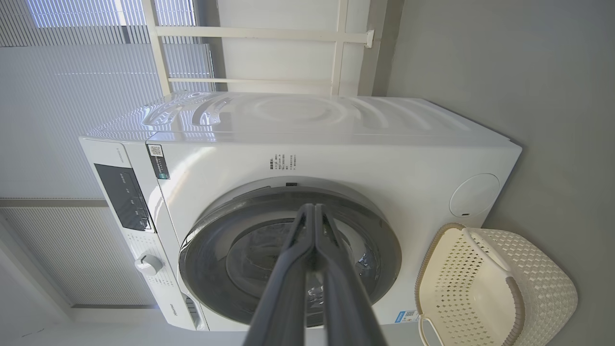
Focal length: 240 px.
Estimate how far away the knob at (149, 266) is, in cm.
51.1
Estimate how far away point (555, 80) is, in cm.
36.8
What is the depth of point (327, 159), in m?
0.397
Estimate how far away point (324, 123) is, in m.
0.470
